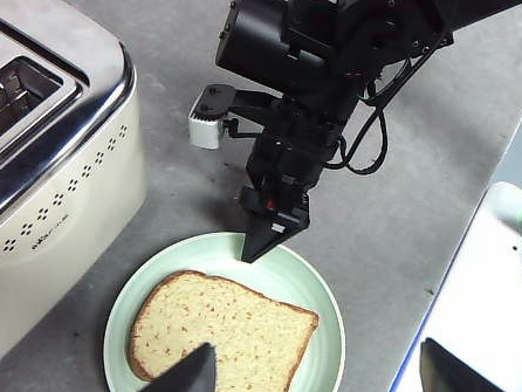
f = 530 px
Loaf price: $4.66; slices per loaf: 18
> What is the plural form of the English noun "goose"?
Geese
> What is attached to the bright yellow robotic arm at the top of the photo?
The robotic arm is black, not yellow.
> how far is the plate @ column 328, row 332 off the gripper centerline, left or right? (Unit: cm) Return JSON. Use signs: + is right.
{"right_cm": 0.7}
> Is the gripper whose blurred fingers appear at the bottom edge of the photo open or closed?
The gripper is open.
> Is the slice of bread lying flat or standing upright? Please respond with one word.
Flat
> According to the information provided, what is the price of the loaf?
The price of the loaf is $4.66.
